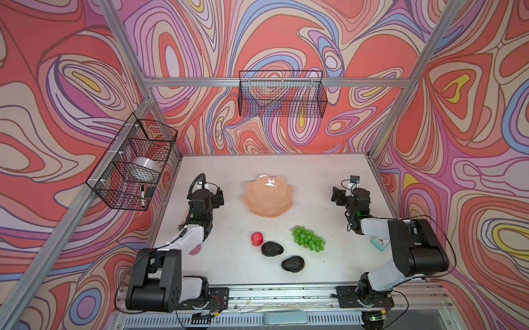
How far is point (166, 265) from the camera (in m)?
0.436
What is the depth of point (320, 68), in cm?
91.3
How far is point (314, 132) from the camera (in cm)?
117.5
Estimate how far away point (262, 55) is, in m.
0.864
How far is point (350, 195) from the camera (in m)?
0.858
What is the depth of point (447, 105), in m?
0.757
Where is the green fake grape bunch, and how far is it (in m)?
(307, 238), 0.852 m
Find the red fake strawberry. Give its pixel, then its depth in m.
(257, 239), 0.849 m
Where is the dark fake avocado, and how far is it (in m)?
(269, 249), 0.821 m
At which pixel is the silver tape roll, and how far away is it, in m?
(145, 163), 0.753 m
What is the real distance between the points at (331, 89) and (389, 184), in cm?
60.6
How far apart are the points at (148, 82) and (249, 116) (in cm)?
48.5
